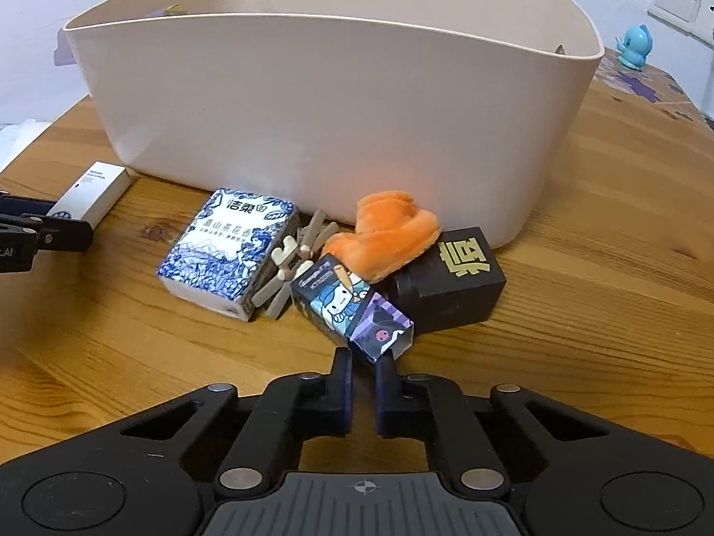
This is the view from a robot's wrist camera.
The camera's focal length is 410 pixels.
What's the minimum gripper opening that fits around the orange cloth at pixel x=392, y=230?
Answer:
3.7 cm.
Tell me the distance from the viewpoint to the small carton at pixel x=332, y=295.
Answer:
16.2 cm.
